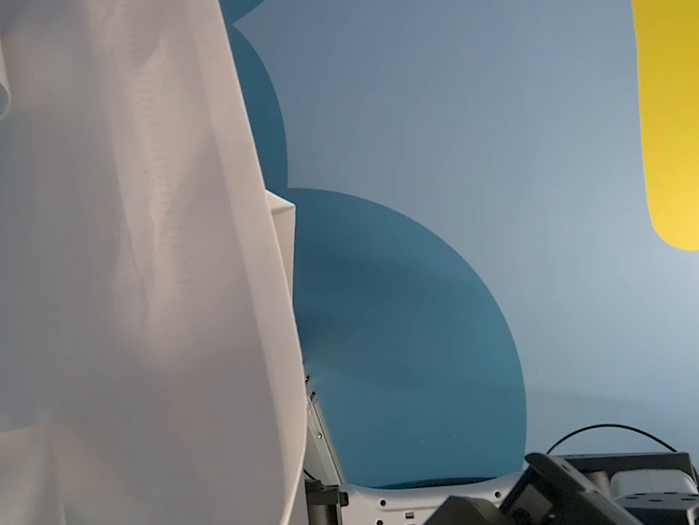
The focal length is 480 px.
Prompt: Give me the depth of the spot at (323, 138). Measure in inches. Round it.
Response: 25 in

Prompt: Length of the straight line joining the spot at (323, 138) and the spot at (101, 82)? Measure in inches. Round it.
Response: 21 in

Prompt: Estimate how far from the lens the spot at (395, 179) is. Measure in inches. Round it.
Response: 25 in

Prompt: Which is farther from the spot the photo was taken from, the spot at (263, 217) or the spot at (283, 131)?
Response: the spot at (283, 131)

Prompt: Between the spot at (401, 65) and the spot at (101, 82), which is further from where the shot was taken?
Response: the spot at (401, 65)

